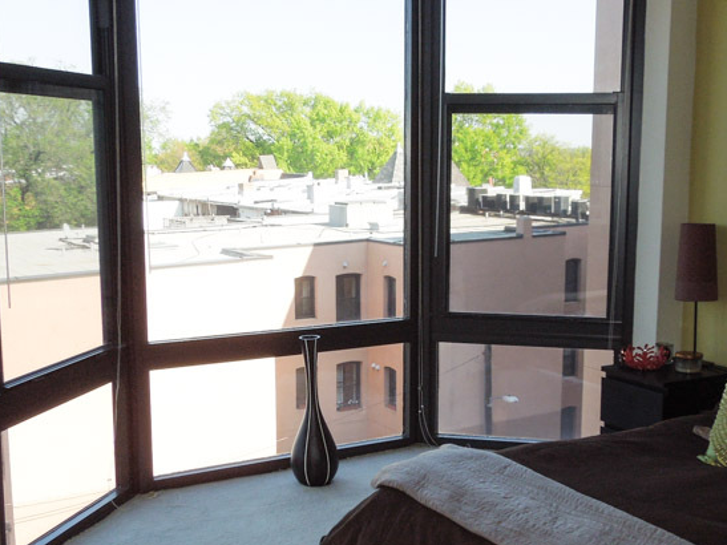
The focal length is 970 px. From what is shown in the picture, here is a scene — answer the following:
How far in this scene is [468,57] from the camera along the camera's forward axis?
4876 millimetres

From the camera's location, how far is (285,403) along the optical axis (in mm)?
4876

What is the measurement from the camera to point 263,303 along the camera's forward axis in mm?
4778

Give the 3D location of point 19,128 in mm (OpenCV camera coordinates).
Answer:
(-1259, -525, 3678)

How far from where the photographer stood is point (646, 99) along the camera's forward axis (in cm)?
464

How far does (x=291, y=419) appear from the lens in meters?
4.91

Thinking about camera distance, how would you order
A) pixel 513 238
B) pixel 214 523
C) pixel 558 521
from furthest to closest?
pixel 513 238, pixel 214 523, pixel 558 521

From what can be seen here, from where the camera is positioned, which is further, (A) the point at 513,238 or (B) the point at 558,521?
(A) the point at 513,238

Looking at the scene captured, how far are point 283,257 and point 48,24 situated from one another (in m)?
1.54

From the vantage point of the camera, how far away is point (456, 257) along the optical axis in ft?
16.5

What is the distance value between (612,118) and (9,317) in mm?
2914

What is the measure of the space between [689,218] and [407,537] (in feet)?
8.00

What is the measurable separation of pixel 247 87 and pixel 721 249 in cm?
235

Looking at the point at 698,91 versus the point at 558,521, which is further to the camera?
the point at 698,91

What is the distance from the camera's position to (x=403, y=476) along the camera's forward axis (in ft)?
10.5

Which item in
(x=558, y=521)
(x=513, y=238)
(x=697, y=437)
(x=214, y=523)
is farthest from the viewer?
(x=513, y=238)

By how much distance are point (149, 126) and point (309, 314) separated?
1.21 m

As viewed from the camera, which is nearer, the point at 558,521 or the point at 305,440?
the point at 558,521

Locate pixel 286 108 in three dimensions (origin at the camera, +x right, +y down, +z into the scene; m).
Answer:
(-0.36, -0.78, 4.70)

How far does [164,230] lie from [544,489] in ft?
7.37

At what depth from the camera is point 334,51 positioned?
4786mm

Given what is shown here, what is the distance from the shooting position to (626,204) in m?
4.75

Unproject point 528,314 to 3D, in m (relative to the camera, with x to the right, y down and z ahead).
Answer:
(0.85, 0.22, 4.94)
